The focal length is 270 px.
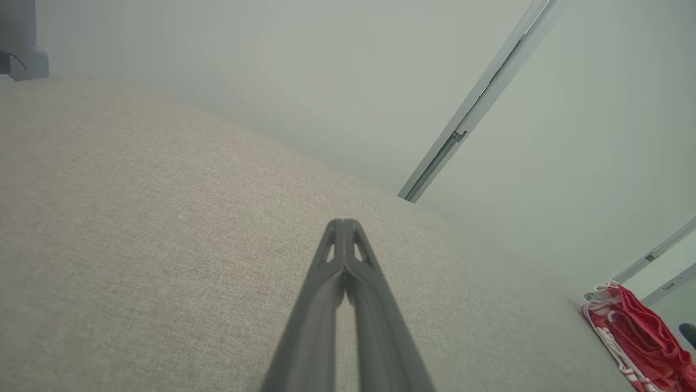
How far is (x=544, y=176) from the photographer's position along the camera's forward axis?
0.811 m

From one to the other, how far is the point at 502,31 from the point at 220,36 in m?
0.635

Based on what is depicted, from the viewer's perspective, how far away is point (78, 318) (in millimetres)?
137

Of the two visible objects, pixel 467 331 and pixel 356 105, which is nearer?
pixel 467 331

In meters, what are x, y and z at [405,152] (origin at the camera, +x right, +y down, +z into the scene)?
(0.163, -0.155, 0.752)

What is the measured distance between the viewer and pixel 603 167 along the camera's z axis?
0.802m

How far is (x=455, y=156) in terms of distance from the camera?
2.540 feet

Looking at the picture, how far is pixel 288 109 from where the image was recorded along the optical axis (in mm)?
667

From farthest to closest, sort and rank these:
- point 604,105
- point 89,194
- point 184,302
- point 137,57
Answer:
1. point 604,105
2. point 137,57
3. point 89,194
4. point 184,302

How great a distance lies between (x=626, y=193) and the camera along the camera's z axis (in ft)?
2.802

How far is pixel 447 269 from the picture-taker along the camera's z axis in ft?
1.133

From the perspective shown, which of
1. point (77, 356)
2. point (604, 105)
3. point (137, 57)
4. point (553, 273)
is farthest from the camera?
point (553, 273)

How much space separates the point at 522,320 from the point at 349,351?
27.2cm

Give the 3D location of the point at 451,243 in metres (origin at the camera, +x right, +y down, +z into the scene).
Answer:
(0.163, 0.057, 0.422)

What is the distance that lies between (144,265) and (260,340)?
9.0 centimetres

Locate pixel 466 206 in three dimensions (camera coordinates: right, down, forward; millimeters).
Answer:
(382, -4, 864)

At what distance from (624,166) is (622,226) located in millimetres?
265

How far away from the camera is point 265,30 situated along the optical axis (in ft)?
1.885

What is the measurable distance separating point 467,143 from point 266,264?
0.708 m

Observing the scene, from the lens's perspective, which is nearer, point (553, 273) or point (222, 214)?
point (222, 214)

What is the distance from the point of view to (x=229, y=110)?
658 millimetres

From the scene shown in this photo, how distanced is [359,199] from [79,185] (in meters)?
0.291

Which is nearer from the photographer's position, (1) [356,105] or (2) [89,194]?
(2) [89,194]
